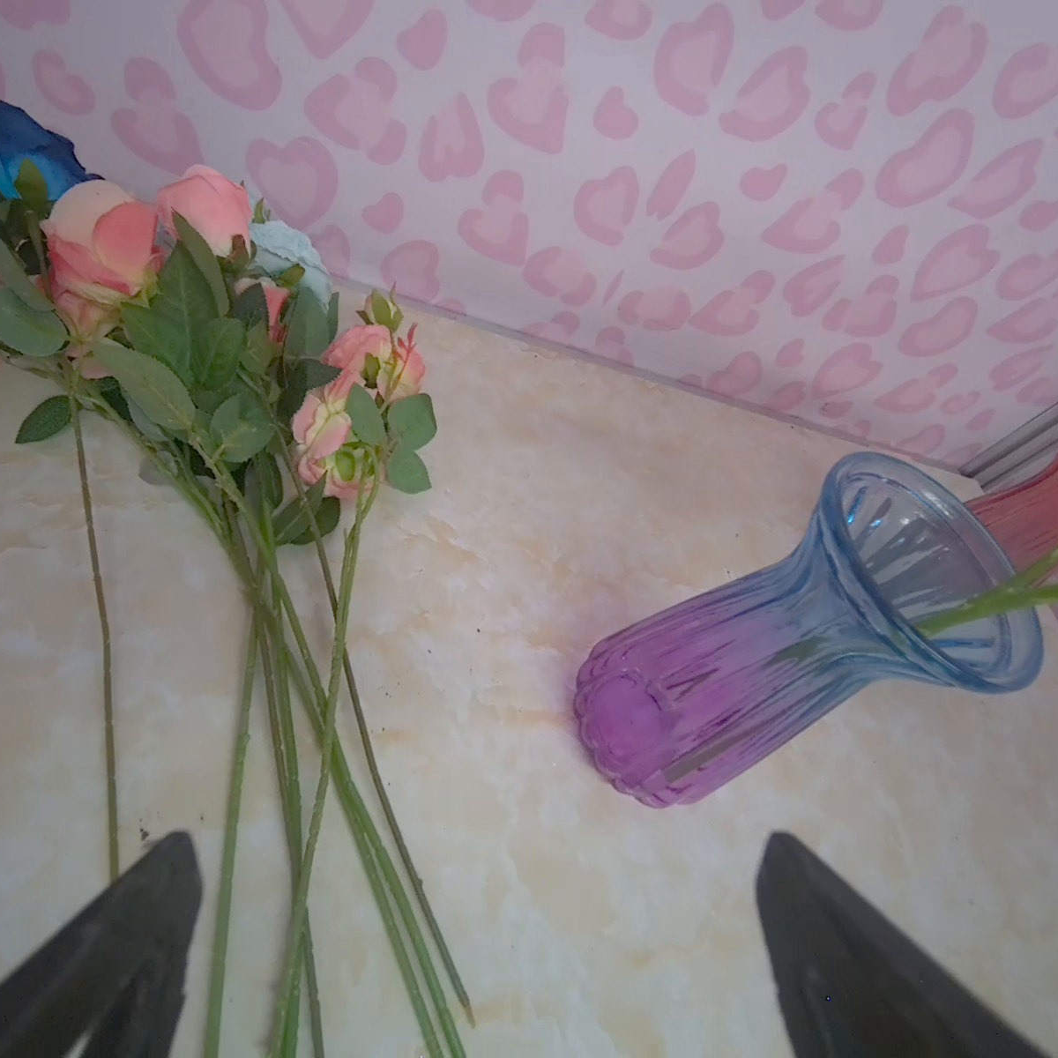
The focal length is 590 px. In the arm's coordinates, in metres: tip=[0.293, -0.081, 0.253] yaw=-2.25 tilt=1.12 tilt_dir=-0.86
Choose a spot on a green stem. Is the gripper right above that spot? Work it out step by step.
Green stem: at (240, 755)
Going straight down, the gripper lands at: (286, 948)
Offset right in the image ≈ -0.037 m
Offset up in the image ≈ 0.079 m
Image right, in the arm's axes = (cos(yaw), sin(yaw)) = (cos(-2.25), sin(-2.25)) = (-0.628, -0.778)
Image up, in the arm's axes = (-sin(yaw), cos(yaw)) = (0.778, -0.628)
Move = offset right × image right + offset up × image up = -0.037 × (-0.628, -0.778) + 0.079 × (0.778, -0.628) = (0.085, -0.021) m
New position = tip + move = (0.293, -0.081) + (0.085, -0.021) = (0.378, -0.102) m
Distance to move = √(0.085² + (-0.021)²) = 0.088 m
Lined up (within 0.02 m)? 0.088 ≥ 0.02, so no
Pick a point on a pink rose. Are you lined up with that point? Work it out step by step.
Pink rose: at (204, 196)
Going straight down, the gripper lands at: (286, 948)
Offset right in the image ≈ -0.120 m
Offset up in the image ≈ 0.348 m
Image right, in the arm's axes = (cos(yaw), sin(yaw)) = (cos(-2.25), sin(-2.25)) = (-0.628, -0.778)
Image up, in the arm's axes = (-sin(yaw), cos(yaw)) = (0.778, -0.628)
Move = offset right × image right + offset up × image up = -0.120 × (-0.628, -0.778) + 0.348 × (0.778, -0.628) = (0.346, -0.125) m
New position = tip + move = (0.293, -0.081) + (0.346, -0.125) = (0.639, -0.206) m
Distance to move = √(0.346² + (-0.125)²) = 0.368 m
Lined up (within 0.02 m)? 0.368 ≥ 0.02, so no
